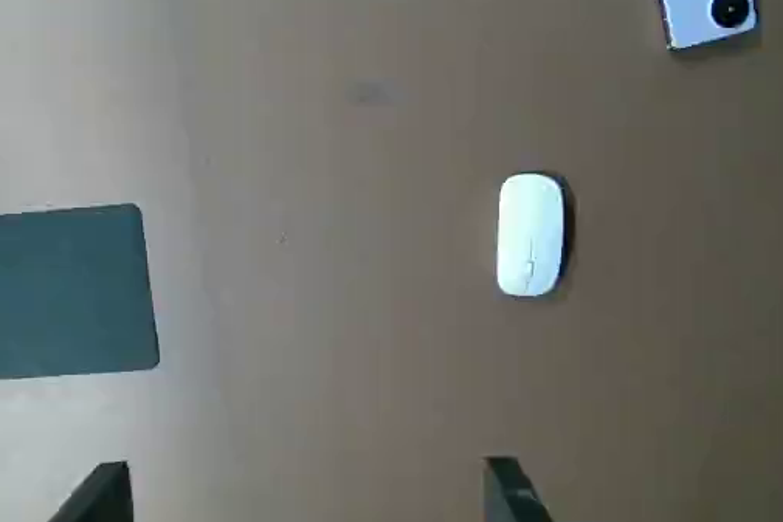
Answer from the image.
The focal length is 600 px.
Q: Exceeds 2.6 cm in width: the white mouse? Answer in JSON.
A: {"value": true}
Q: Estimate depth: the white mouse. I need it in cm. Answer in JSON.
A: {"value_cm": 53.9}
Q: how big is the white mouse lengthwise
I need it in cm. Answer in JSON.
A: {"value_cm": 11.2}
